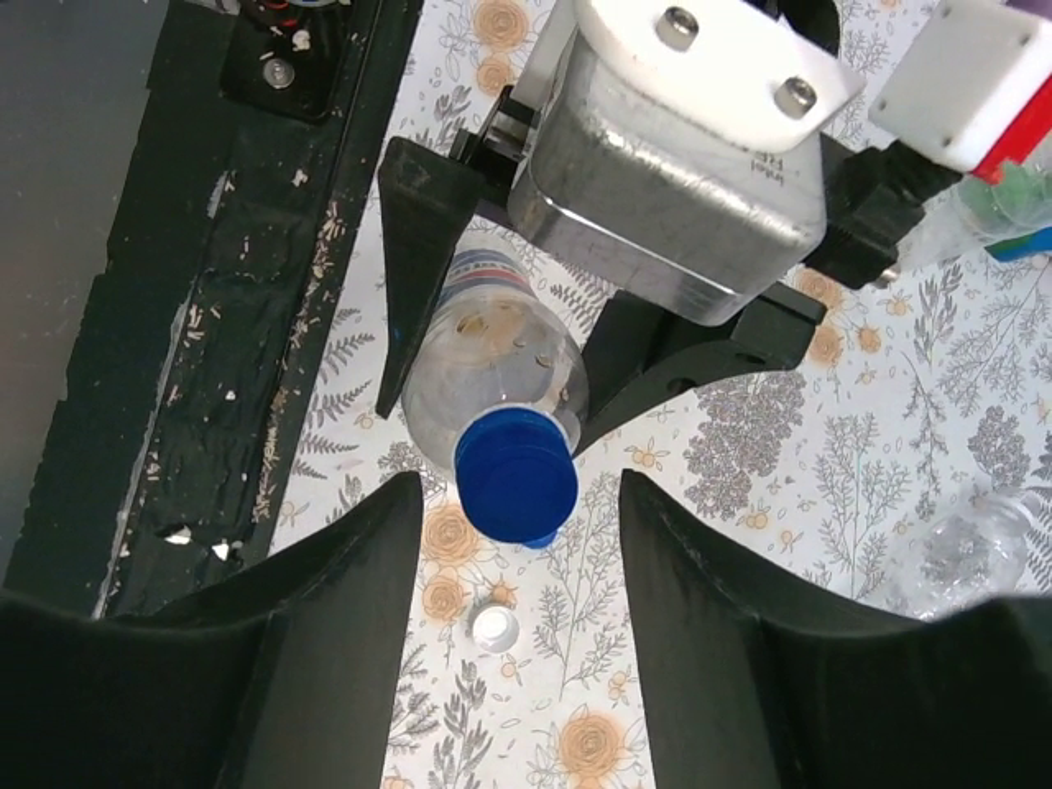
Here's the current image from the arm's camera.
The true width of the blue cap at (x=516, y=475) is 3 centimeters.
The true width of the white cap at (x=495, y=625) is 3 centimeters.
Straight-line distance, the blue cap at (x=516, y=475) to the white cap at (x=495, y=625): 30 centimeters.
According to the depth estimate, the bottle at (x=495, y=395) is 18 centimeters from the camera.
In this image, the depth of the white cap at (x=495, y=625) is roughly 43 centimeters.
